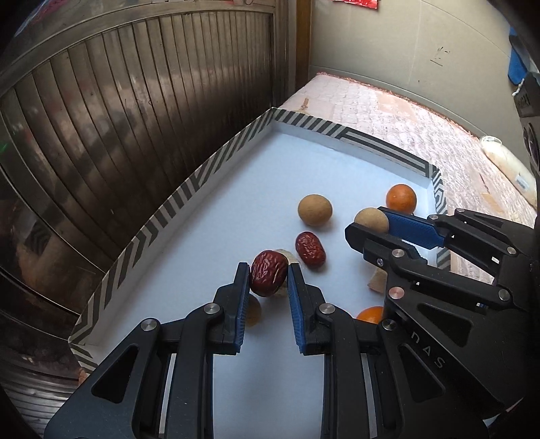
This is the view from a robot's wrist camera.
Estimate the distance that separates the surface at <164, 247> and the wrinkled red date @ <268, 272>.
They're about 10.1 centimeters apart.

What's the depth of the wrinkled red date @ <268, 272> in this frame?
Looks like 11.3 centimeters.

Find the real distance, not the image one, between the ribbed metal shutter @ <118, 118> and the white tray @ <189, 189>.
Approximately 14.3 centimeters.

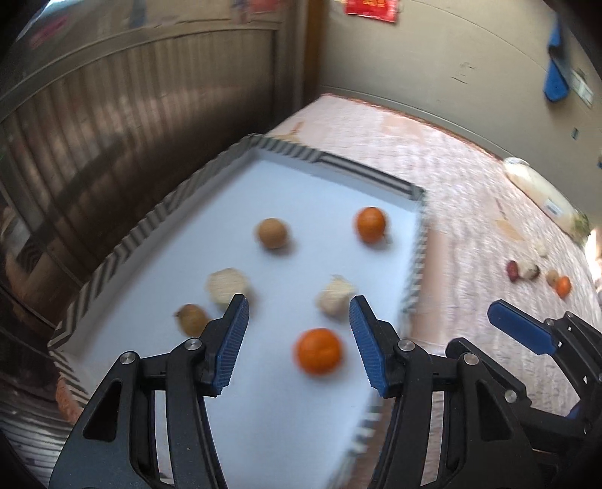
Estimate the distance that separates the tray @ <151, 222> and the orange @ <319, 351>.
They're about 17.7 centimeters apart.

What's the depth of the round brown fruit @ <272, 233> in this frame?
Looks like 18.7 centimeters.

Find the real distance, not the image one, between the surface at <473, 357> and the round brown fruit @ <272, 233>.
Approximately 16.1 centimeters.

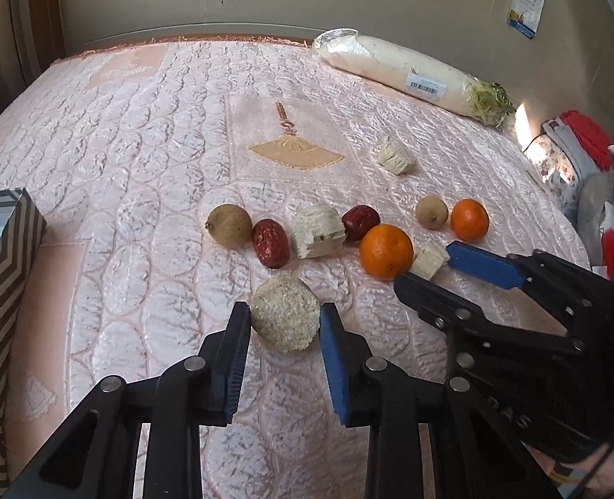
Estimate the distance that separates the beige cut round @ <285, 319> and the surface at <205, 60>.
They're about 36.6 centimeters apart.

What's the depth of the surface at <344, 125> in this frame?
Looks like 26.0 centimeters.

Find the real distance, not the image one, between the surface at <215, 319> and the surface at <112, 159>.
Approximately 15.5 centimeters.

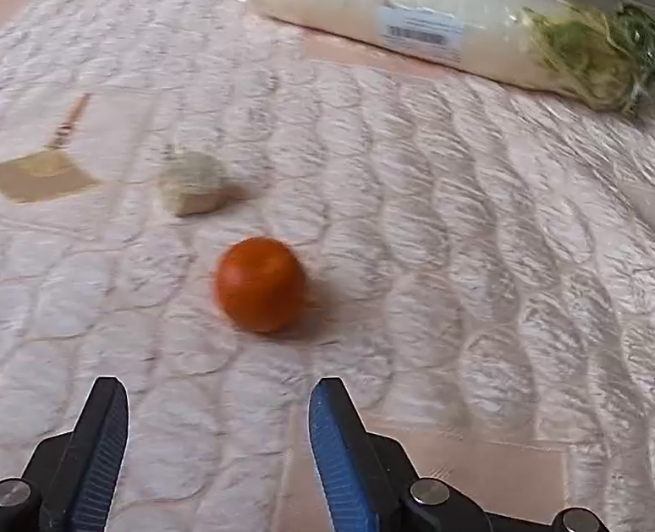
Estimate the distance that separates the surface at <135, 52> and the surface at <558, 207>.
They're about 29.9 centimeters apart.

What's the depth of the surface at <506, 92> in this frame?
Looks like 33.5 centimeters.

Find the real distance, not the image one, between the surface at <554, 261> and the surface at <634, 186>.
Approximately 10.7 centimeters.

